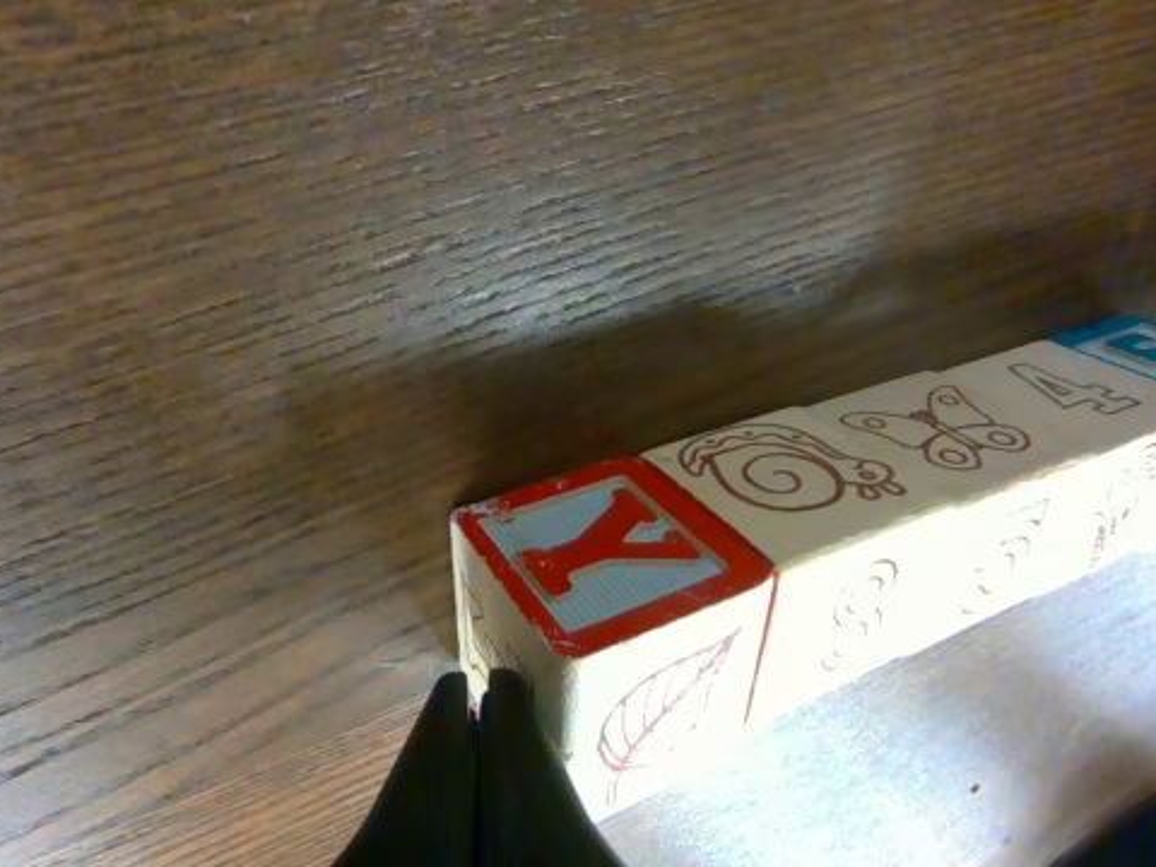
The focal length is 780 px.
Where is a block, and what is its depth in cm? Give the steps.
Position in the image: (615, 588)
Edge pixels: (498, 499), (724, 734)
Size in the image = sqrt((724 - 498)**2 + (734 - 499)**2) = 326 px
Real size ~ 4.2 cm
Depth = focal length * real size / size in the image = 780 * 4.2 / 326 = 10.0 cm
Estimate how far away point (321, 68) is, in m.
0.073
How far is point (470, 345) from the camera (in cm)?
9.5
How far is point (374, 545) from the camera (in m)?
0.103
